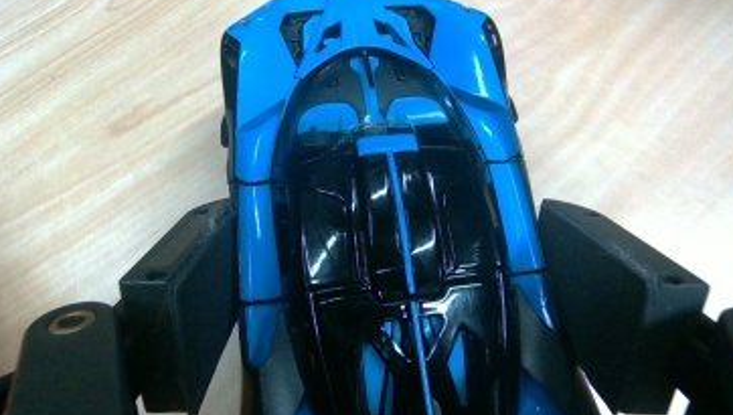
**Question:** Tell which is farther away: the spot at pixel column 181, row 35 or the blue toy car near column 375, row 173. Use a full sentence.
**Answer:** Of the two, the spot at pixel column 181, row 35 and the blue toy car near column 375, row 173, the farther is the spot at pixel column 181, row 35.

**Question:** which one closer to camera, the spot at pixel column 671, row 310 or the spot at pixel column 428, row 116? Use a full sentence.
**Answer:** Measured from the camera, the closer of the spot at pixel column 671, row 310 and the spot at pixel column 428, row 116 is the spot at pixel column 671, row 310.

**Question:** What is the depth value of the spot at pixel column 114, row 84, in cm? Use a full sentence.
**Answer:** Seen from the camera, the spot at pixel column 114, row 84 lies at a depth of 18 cm.

**Question:** Length of the straight line joining the spot at pixel column 671, row 310 and the blue toy car near column 375, row 173, in cm? Use a full sentence.
**Answer:** Measured in 3D, the distance from the spot at pixel column 671, row 310 to the blue toy car near column 375, row 173 is 5 cm.

